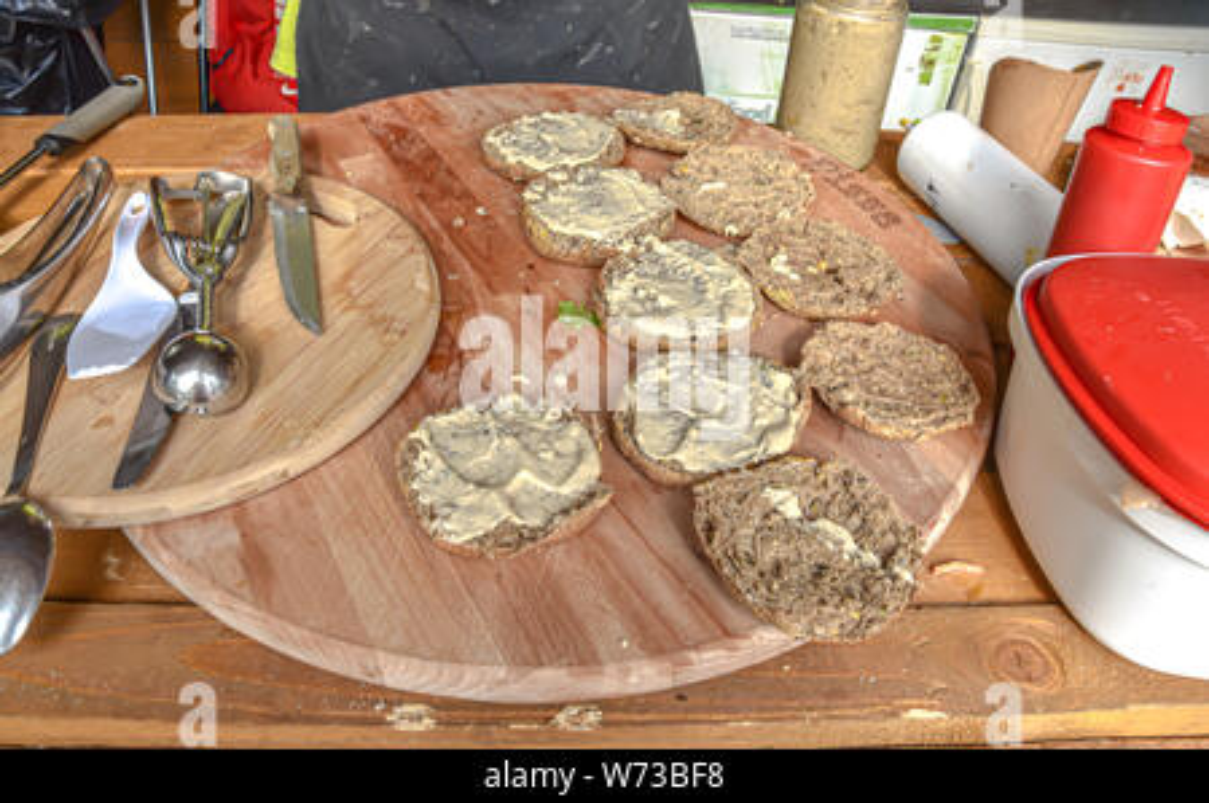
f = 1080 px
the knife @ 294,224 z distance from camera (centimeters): 73.3
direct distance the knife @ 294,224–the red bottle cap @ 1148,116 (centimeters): 54.2
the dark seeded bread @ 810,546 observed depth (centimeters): 57.3
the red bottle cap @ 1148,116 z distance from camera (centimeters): 63.3
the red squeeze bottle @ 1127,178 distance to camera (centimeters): 65.1
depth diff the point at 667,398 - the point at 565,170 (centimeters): -18.3
